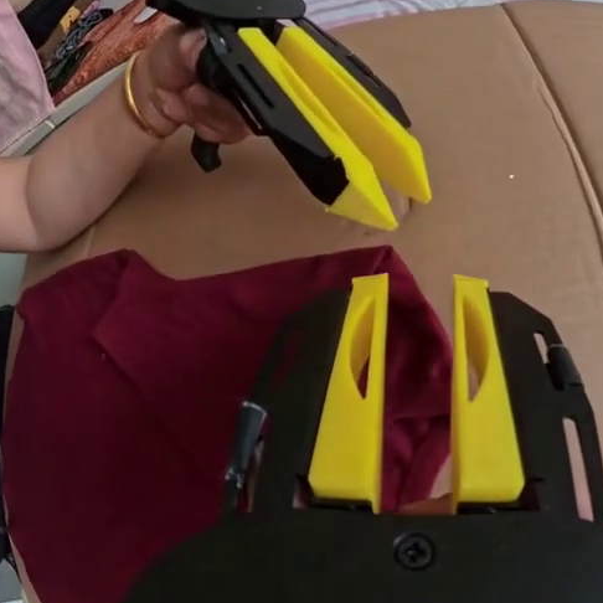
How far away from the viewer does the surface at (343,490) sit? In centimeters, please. 6.2 cm
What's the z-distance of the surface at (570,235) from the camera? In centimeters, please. 20.5 cm
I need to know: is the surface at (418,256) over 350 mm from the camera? no
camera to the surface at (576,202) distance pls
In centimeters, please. 20.9 cm
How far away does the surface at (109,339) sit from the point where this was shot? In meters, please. 0.317 m
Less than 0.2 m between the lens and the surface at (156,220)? no
